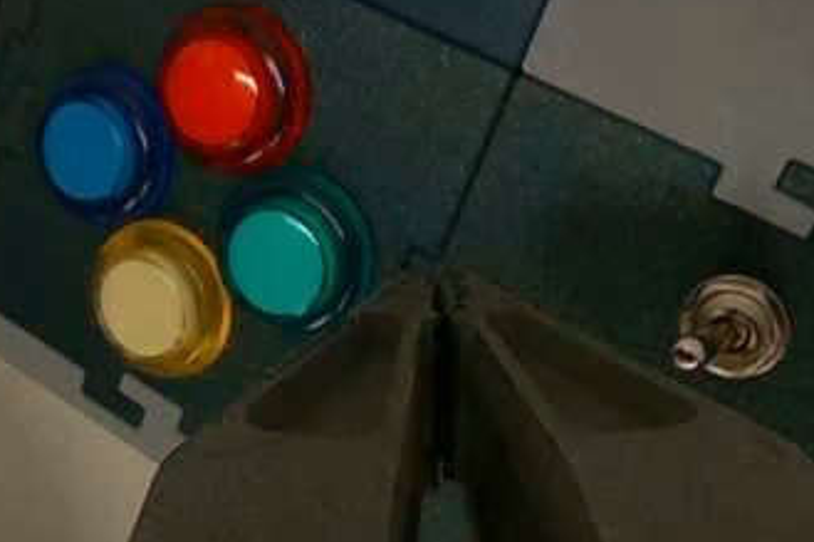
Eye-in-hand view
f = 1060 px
Quick check: width of the top switch?
Roughly 17 millimeters.
How far into the scene is the top switch, counting from the camera?
Roughly 169 millimeters.
